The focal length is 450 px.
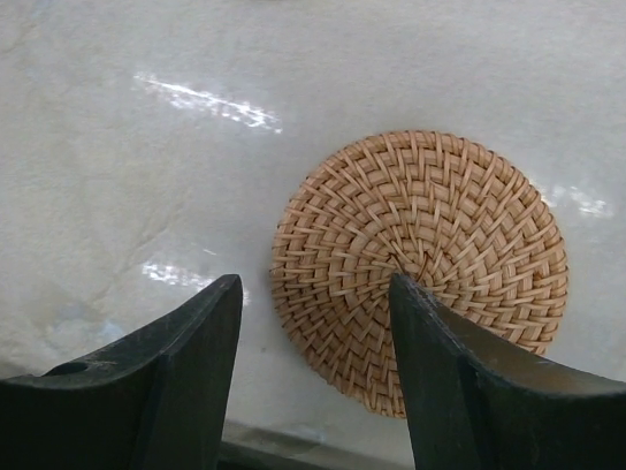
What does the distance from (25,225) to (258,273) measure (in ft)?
0.319

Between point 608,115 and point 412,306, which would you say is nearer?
point 412,306

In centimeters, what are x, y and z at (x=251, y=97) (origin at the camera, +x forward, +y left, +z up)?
(15.8, 2.1, 4.8)

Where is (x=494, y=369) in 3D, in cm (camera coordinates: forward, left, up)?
(7.1, -2.9, -2.1)

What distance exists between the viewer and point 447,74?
0.146m

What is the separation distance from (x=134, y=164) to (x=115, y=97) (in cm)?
2.5

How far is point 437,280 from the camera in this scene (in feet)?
0.490

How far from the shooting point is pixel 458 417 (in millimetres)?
76

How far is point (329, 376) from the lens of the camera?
16.0 cm

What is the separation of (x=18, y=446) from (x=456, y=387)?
0.062m

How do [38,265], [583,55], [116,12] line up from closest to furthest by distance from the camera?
1. [583,55]
2. [116,12]
3. [38,265]

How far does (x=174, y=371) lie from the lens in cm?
8.2

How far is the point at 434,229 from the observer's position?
148 millimetres

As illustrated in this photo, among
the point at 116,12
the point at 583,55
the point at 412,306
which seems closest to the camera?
the point at 412,306

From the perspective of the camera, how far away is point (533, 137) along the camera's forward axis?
14.4cm

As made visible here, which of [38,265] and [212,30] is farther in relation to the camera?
[38,265]

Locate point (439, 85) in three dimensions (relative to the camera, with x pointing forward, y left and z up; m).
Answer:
(0.147, -0.041, 0.049)

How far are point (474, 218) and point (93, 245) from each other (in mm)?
142

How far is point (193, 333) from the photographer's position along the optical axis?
0.095 m

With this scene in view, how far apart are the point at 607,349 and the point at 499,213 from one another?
6.0 centimetres

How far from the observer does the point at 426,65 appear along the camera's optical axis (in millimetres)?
146

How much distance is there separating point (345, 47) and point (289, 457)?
0.153 metres

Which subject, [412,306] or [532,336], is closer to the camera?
[412,306]
